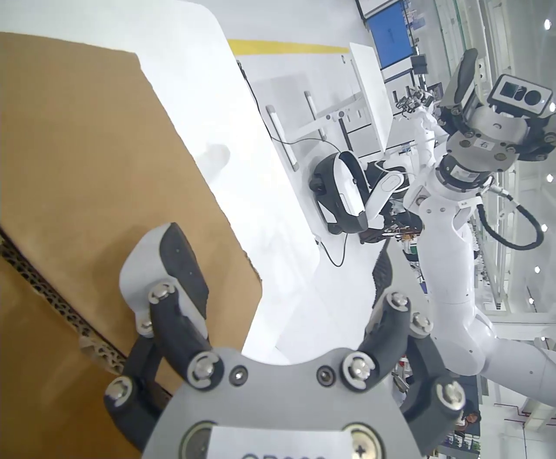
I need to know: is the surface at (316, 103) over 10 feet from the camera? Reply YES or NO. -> NO.
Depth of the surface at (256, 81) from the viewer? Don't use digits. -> Five feet.
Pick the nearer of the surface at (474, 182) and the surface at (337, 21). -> The surface at (474, 182).
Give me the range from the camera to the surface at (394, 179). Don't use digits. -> Five feet.
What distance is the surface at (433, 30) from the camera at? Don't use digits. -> Twelve feet.
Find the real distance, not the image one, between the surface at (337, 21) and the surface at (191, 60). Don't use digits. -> Fourteen feet.
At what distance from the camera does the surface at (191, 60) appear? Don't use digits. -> One foot.
